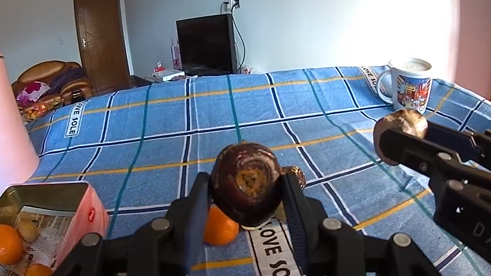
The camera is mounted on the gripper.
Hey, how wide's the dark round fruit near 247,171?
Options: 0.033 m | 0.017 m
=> 0.033 m
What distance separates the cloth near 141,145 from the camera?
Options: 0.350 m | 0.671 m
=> 0.350 m
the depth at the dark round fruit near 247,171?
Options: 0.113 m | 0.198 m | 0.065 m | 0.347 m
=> 0.113 m
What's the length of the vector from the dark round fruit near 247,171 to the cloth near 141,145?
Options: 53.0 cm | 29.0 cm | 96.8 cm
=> 29.0 cm
